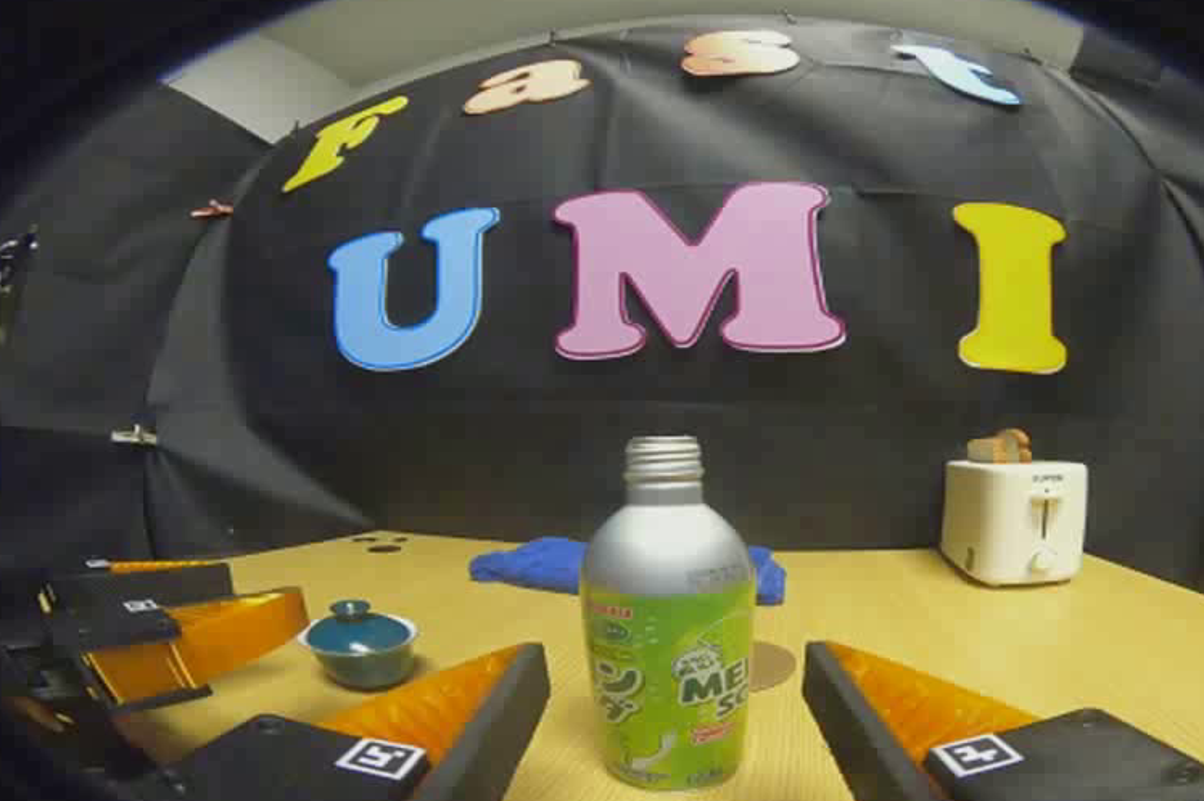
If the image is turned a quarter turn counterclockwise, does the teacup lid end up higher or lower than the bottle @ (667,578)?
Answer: Lower.
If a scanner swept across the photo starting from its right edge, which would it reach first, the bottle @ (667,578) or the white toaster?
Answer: The white toaster.
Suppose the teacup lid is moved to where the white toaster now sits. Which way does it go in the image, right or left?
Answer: Right.
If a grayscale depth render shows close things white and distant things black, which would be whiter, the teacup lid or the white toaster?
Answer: The teacup lid.
